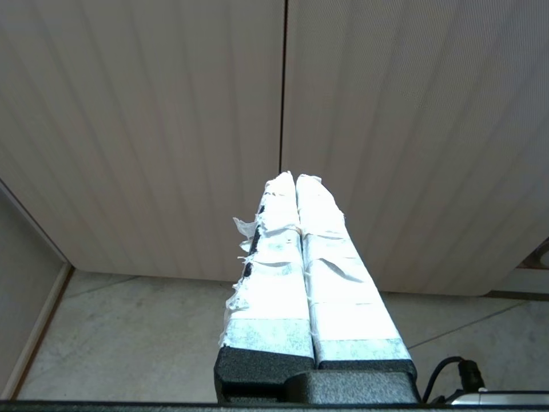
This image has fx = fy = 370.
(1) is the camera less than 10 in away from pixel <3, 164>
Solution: no
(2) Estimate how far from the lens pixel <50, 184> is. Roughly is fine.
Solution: Estimated at 22 in.
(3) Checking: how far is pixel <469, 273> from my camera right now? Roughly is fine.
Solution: Pixel <469, 273> sits about 27 in away.
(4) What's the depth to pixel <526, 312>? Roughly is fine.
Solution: 31 in, roughly.
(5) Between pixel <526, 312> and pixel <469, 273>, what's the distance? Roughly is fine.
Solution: 9 in
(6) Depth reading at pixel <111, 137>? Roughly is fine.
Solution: Roughly 18 in from the viewpoint.
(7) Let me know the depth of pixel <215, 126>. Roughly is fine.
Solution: Maybe 18 in.
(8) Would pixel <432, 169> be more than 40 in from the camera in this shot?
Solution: no
